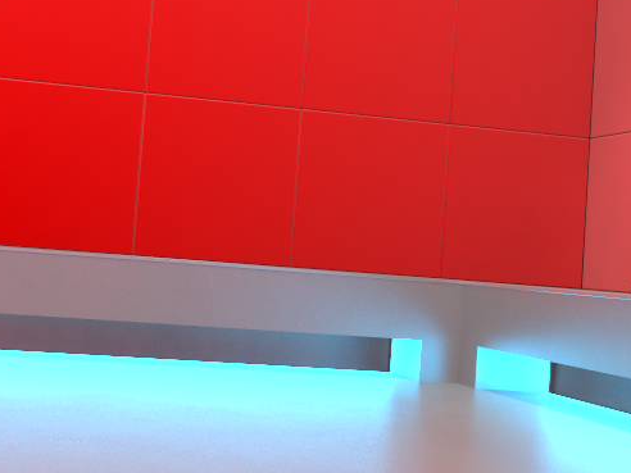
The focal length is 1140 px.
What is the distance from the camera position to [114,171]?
134 inches

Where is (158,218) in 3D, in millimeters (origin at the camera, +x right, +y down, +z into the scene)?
(-479, -54, 3446)

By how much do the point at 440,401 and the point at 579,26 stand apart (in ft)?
6.22

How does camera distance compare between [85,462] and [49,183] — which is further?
[49,183]

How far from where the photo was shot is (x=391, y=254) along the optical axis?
368 cm

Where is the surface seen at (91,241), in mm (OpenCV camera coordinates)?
(-674, 16, 3385)

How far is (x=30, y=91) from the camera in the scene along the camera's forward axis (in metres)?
3.33

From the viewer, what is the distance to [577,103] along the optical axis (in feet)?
12.7

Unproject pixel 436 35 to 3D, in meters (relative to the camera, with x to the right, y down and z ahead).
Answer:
(0.39, -0.65, 3.73)

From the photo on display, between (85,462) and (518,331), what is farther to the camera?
(518,331)

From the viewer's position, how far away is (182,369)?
103 inches

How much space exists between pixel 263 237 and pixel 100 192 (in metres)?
0.53

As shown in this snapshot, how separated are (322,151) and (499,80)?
65cm

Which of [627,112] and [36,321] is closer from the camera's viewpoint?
[36,321]

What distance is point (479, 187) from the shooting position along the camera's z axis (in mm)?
3767

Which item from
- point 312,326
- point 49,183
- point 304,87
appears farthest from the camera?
point 304,87

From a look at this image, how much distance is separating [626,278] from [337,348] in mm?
1115

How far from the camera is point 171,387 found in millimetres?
2249

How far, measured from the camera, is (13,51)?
3312 millimetres

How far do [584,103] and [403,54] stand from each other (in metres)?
0.65

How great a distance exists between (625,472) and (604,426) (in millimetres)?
550

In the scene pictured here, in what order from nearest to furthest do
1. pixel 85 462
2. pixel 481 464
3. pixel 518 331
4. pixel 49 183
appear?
pixel 85 462 < pixel 481 464 < pixel 518 331 < pixel 49 183

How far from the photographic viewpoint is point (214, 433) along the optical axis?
5.62 feet
